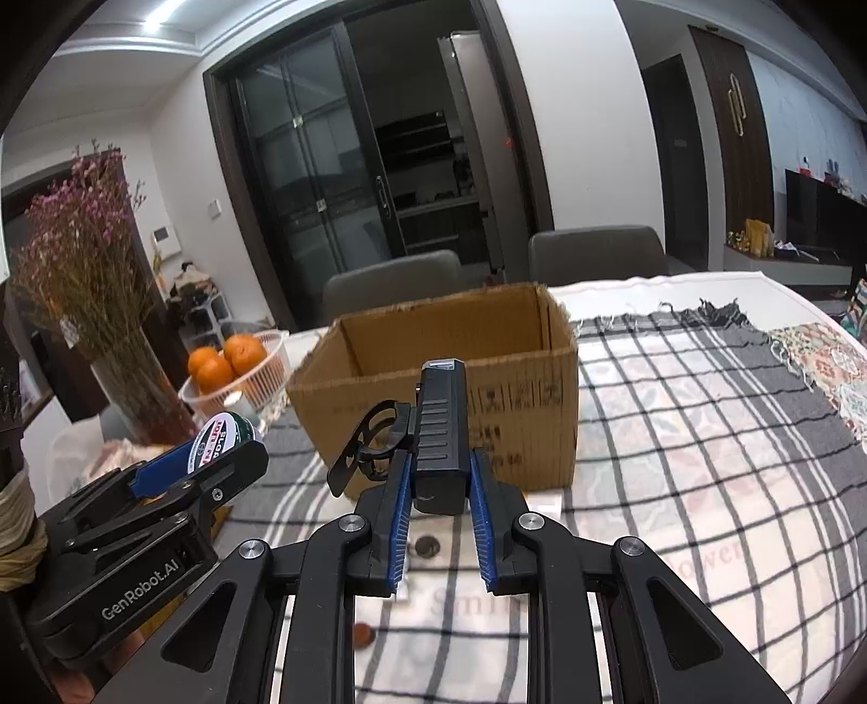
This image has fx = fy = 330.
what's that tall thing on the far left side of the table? it's a vase of dried pink-purple flowers.
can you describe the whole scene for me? it's a home dining area with a table covered by a checked cloth, and a gripper is reaching in from the bottom holding a black object. there are chairs behind the table, and a dark-framed sliding glass door leads to another room.
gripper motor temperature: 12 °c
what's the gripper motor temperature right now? the gripper motor is at 12 °c.
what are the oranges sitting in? a white plastic basket
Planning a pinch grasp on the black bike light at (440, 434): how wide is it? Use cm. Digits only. 1.7
